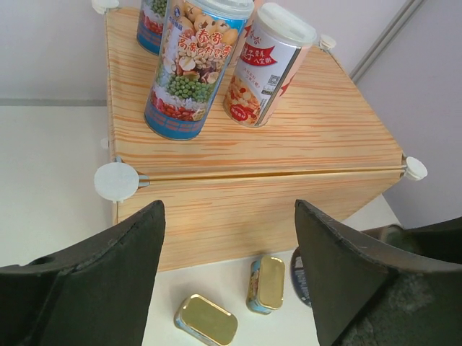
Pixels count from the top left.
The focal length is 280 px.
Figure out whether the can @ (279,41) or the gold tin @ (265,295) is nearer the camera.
Looking at the gold tin @ (265,295) and the can @ (279,41), what sits nearer the lens is the can.
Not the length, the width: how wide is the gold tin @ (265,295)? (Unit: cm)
The gold tin @ (265,295) is approximately 6.4 cm in width.
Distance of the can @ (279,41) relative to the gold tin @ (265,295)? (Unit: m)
From the gold tin @ (265,295) to the can @ (279,41) it is 0.418 m.
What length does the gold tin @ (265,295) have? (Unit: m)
At its longest, the gold tin @ (265,295) measures roughly 0.104 m.
